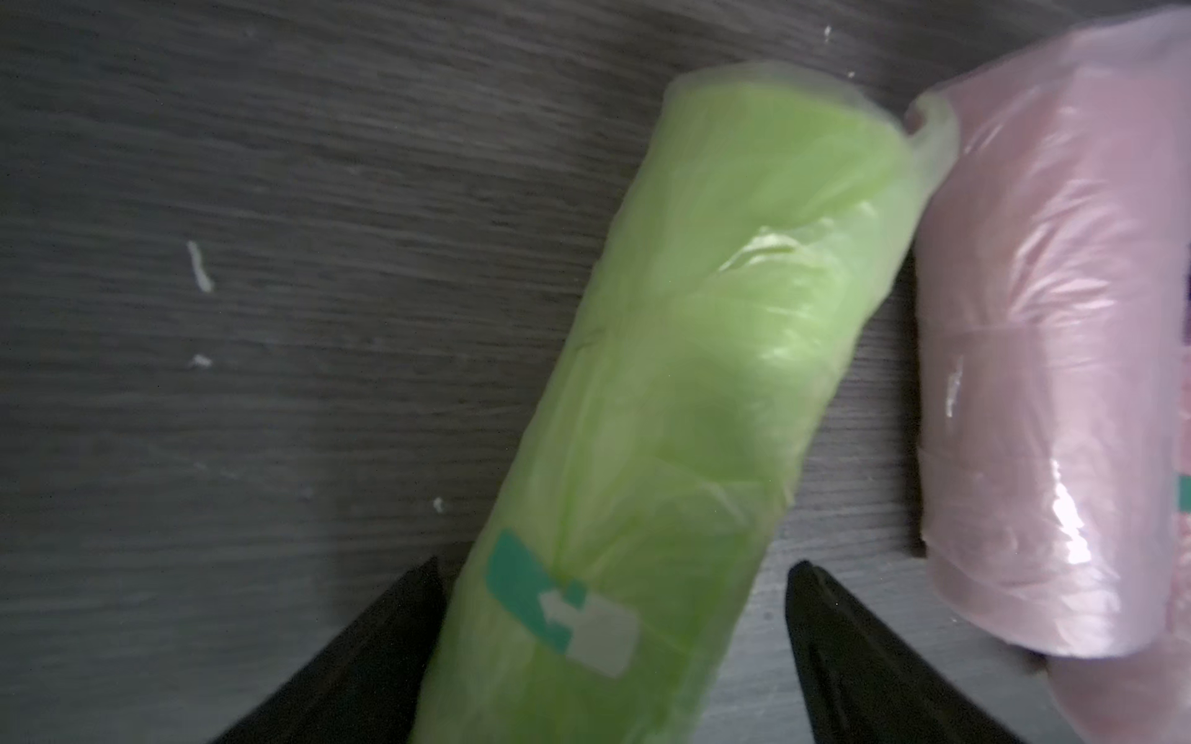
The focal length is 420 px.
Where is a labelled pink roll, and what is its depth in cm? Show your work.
Pixel: (1056, 223)
Edges: (1052, 40), (1052, 654)
Apparent size = 654 - 40 = 614 px
True size ≈ 13.6 cm
Distance from the camera = focal length × true size / apparent size = 420 × 13.6 / 614 = 9.3 cm
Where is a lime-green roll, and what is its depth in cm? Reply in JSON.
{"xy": [758, 236], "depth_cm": 6.6}
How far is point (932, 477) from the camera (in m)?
0.121
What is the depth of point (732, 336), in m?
0.066
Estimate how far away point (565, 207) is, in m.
0.098
